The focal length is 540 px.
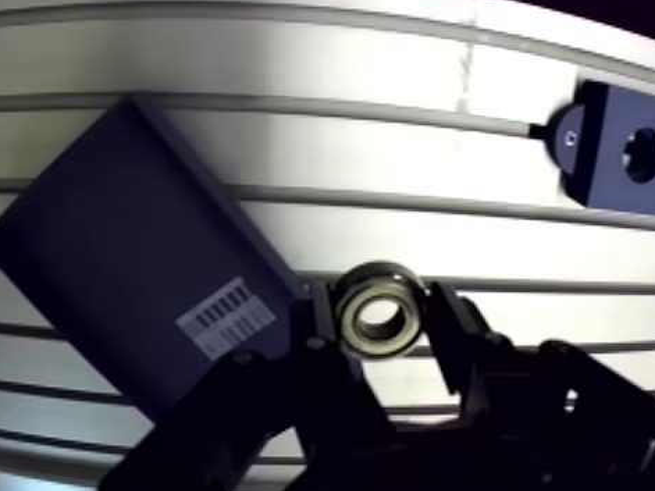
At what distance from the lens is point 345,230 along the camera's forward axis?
308mm

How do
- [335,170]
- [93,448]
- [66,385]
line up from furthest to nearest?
[93,448] → [66,385] → [335,170]

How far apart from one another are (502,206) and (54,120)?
269 millimetres

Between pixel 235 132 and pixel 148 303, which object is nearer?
pixel 235 132

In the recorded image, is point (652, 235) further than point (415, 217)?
Yes

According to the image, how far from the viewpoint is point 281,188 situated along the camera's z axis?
30.0 centimetres

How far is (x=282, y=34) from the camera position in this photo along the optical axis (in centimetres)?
26.3

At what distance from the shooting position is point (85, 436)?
34.6 centimetres

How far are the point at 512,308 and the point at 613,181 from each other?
0.108m

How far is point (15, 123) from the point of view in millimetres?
262

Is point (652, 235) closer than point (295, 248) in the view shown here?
No

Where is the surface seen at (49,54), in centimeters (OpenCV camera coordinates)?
(-15.1, -10.6, 25.1)

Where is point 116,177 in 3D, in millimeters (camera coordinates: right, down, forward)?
(-116, -38, 278)

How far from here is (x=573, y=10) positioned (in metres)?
0.274

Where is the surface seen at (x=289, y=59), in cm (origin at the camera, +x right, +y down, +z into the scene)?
(-1.9, -9.8, 26.9)

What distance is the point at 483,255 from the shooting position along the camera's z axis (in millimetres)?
323

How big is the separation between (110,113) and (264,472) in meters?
0.278

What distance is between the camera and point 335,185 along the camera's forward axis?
296 mm

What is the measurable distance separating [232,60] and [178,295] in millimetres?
138

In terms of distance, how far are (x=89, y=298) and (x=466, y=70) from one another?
0.258 metres

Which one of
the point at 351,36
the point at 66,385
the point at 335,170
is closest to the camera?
the point at 351,36

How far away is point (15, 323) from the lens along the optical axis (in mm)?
308

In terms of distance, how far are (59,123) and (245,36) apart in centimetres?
11.5
